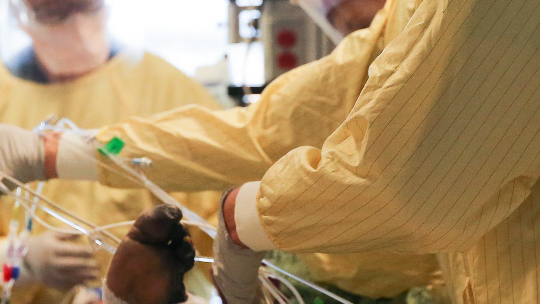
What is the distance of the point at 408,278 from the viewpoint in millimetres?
1690

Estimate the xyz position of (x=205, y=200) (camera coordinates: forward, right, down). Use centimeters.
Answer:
(264, -18, 13)

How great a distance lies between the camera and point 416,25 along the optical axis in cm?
120

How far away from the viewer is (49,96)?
2.83 metres

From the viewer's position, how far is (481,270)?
4.37ft

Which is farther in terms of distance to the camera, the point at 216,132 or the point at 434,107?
the point at 216,132

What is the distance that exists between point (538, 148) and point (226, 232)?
441 mm

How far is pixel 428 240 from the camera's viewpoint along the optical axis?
122 centimetres

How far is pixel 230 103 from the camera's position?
8.72 feet

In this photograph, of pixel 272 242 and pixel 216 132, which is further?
pixel 216 132

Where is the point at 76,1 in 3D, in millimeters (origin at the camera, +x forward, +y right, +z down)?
(2665, -546, -427)

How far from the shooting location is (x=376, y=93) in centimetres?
118

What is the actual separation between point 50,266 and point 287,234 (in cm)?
136

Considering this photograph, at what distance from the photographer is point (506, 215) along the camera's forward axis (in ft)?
4.10

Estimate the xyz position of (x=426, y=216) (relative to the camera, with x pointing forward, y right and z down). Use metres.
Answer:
(1.19, 0.18, 0.08)

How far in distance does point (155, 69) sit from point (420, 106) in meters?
1.81

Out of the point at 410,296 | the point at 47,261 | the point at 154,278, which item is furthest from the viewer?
the point at 47,261

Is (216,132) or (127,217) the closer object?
(216,132)

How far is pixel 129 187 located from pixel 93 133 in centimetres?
13

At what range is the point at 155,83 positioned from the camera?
2.86 meters

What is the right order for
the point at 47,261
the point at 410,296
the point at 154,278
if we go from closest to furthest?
the point at 154,278
the point at 410,296
the point at 47,261

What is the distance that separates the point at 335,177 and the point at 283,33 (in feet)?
4.61

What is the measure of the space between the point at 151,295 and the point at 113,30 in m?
1.99
